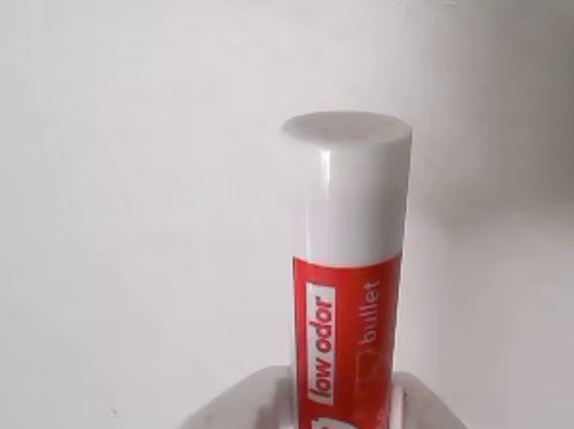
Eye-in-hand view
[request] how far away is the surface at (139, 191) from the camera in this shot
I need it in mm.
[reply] roughly 174 mm
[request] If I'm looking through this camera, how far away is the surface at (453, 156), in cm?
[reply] roughly 14.8 cm
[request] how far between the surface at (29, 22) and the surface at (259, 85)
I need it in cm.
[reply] roughly 5.3 cm
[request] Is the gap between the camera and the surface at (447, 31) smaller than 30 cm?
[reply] yep
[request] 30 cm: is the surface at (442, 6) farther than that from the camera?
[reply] nope
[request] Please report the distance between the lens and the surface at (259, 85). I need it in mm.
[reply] roughly 153 mm
